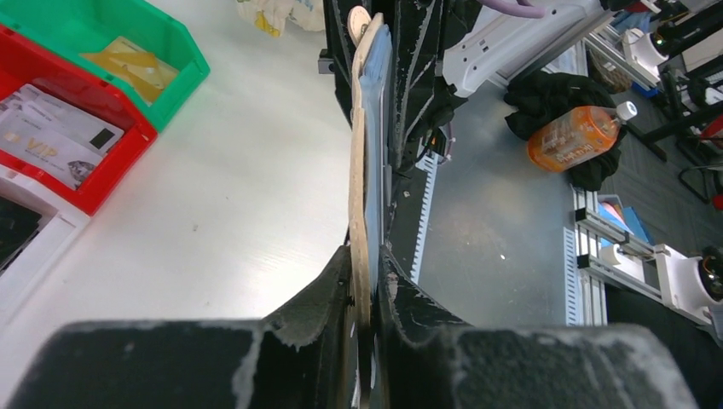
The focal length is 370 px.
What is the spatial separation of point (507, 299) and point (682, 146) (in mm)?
3834

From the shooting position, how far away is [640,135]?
3.000 m

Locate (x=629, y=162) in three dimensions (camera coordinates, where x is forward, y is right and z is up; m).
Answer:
(2.774, 1.990, 0.329)

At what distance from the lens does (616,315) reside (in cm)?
76.2

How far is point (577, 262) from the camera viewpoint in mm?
763

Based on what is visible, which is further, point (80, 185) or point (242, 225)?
point (242, 225)

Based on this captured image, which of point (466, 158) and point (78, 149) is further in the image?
point (466, 158)

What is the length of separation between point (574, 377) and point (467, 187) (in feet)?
2.227

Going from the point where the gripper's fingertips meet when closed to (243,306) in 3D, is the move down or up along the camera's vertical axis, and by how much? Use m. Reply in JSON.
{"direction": "down", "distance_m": 0.103}

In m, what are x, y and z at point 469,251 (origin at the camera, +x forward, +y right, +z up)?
(0.638, 0.176, -0.080)

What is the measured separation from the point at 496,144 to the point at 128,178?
2.149 feet

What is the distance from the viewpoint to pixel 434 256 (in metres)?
0.598

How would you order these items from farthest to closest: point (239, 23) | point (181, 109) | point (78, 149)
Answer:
point (239, 23)
point (181, 109)
point (78, 149)

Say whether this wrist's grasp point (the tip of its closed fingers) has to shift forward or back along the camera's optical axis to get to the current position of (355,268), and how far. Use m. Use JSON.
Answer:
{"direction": "back", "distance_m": 0.044}

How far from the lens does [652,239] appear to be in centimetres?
250.8

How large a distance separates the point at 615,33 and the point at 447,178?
1.060 m

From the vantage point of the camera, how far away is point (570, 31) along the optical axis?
0.739 m

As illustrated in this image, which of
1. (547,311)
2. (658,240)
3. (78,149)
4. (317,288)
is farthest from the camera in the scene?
(658,240)

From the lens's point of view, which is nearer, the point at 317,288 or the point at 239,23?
the point at 317,288

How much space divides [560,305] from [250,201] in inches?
23.46

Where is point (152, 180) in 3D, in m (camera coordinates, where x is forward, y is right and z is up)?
(0.442, -0.260, 0.031)

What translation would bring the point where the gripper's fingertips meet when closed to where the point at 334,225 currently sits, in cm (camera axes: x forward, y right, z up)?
(38.7, -4.6, -1.0)

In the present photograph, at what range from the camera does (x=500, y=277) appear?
65.1 cm

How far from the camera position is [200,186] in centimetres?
46.6

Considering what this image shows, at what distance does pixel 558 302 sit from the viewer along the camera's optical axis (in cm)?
69.7

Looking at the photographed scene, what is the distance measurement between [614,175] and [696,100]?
5.506 feet

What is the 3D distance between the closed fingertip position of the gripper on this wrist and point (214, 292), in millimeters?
345
